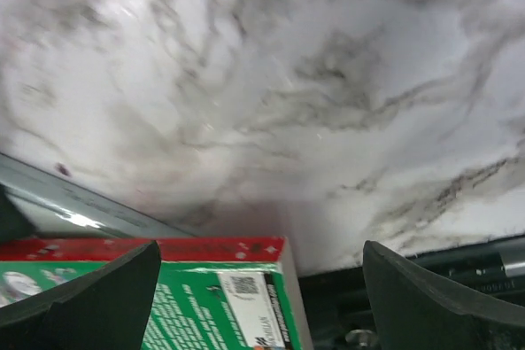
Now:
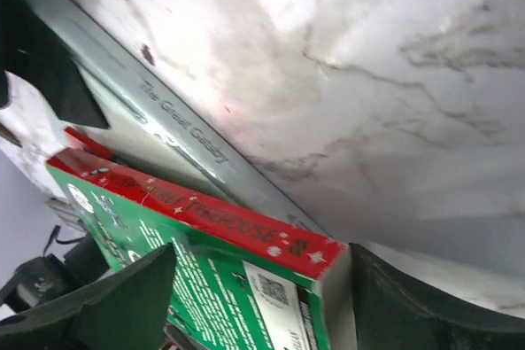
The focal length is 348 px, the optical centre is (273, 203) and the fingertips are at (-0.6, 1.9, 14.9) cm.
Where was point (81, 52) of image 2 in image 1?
[3, 182]
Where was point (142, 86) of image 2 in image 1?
[64, 192]
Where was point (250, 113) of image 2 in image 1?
[157, 189]
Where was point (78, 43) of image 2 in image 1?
out of view
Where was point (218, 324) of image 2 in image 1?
out of view
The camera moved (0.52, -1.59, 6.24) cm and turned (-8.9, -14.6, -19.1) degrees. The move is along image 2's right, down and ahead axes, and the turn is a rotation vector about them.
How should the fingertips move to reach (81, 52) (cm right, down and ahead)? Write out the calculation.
Match in image 1: (3, 182)
Lens distortion: small
Corrected for the turn = (3, 182) rotated by (8.9, 14.6, 19.1) degrees = (142, 69)
Disparity in x = 142 − 81 = 61 px
Pixels from centre = 142 − 273 = -131 px
Depth = (focal length × move right − pixels from centre × move ahead) ÷ disparity = (348 × 0.52 − (-131) × 6.24) ÷ 61 = (180.96 − (-817.44)) ÷ 61 = 998.4 ÷ 61 = 16.4 cm
Right of the camera ≈ -9.2 cm
Down from the camera ≈ -7.2 cm
From the fingertips = (right, down, depth) − fingertips = (-9.2, -7.2, 16.4) − (-0.6, 1.9, 14.9) = (-8.6, -9.1, 1.5) cm
Would the fingertips close on that exact spot? no
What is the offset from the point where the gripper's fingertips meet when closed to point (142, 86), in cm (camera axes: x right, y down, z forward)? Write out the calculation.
Match in image 1: (64, 192)
Lens distortion: small
Corrected for the turn = (64, 192) rotated by (8.9, 14.6, 19.1) degrees = (187, 93)
Disparity in x = 187 − 142 = 45 px
Pixels from centre = 187 − 273 = -86 px
Depth = (focal length × move right − pixels from centre × move ahead) ÷ disparity = (348 × 0.52 − (-86) × 6.24) ÷ 45 = (180.96 − (-536.64)) ÷ 45 = 717.6 ÷ 45 = 15.9 cm
Right of the camera = (x − centre x) × depth ÷ focal length = (142 − 273) × 15.9 ÷ 348 = -6.0 cm
Down from the camera = (y − centre y) × depth ÷ focal length = (86 − 203) × 15.9 ÷ 348 = -5.3 cm
From the fingertips = (right, down, depth) − fingertips = (-6.0, -5.3, 15.9) − (-0.6, 1.9, 14.9) = (-5.4, -7.2, 1.0) cm
Would the fingertips close on that exact spot? no
